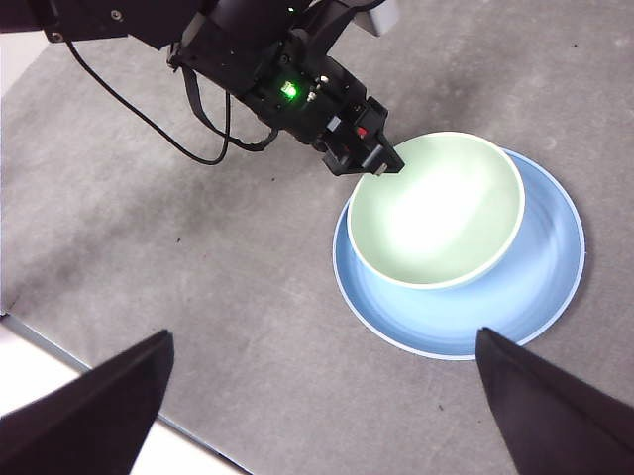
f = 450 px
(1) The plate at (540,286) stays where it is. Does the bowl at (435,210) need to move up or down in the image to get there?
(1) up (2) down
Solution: 2
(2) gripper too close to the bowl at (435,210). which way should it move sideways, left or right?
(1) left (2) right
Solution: 1
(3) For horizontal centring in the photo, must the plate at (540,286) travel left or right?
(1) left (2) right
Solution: 1
